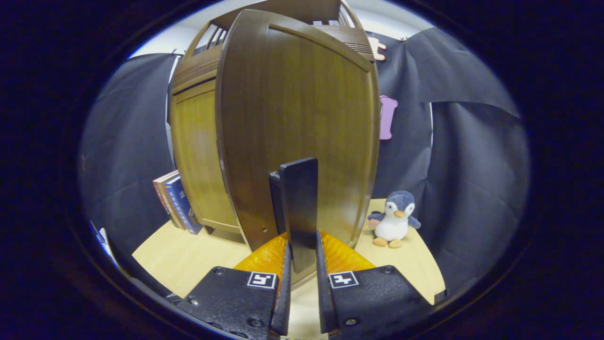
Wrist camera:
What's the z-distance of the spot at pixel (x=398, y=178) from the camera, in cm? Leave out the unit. 85
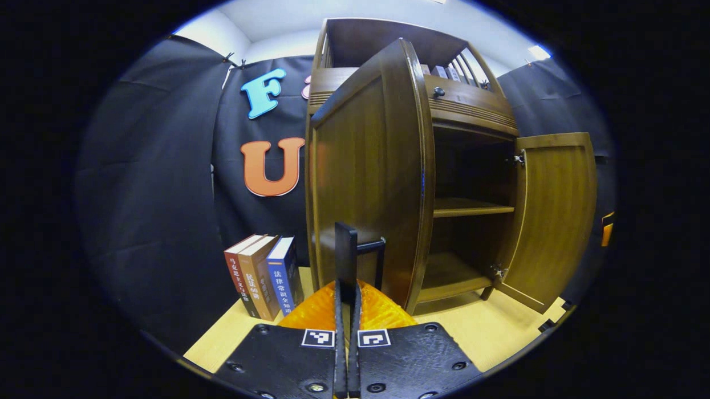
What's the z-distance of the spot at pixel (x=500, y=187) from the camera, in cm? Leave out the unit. 42
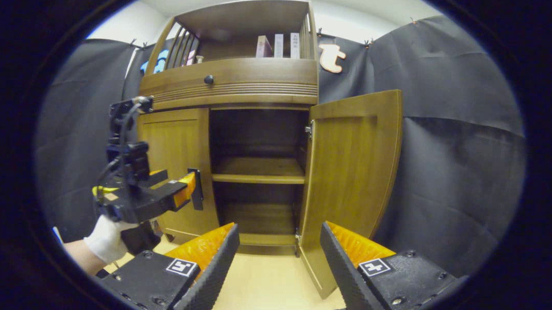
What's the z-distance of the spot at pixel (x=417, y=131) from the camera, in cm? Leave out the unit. 60
